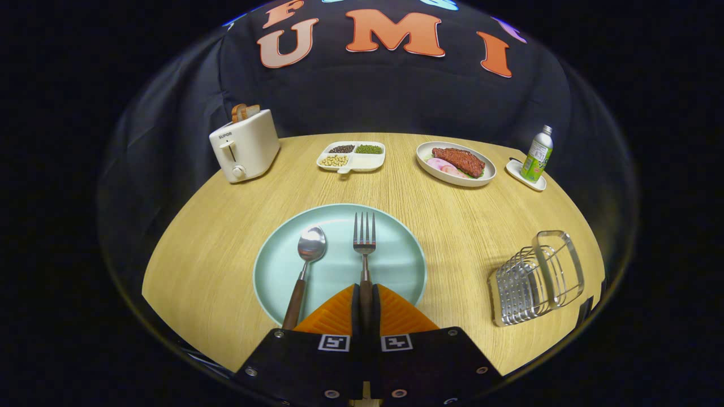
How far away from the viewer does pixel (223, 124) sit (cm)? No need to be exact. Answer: 61 cm
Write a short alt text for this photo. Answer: A wrist-camera view of a wooden table set with tableware, food, a toaster and a metal rack, in front of a dark backdrop with colourful letters.
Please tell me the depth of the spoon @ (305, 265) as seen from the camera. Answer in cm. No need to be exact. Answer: 19 cm
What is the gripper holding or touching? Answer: The handle of a fork
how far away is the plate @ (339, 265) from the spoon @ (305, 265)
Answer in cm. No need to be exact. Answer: 4 cm
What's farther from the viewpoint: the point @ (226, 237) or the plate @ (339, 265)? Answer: the point @ (226, 237)
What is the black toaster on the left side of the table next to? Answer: The toaster is white, not black, and it stands near a white divided dish.
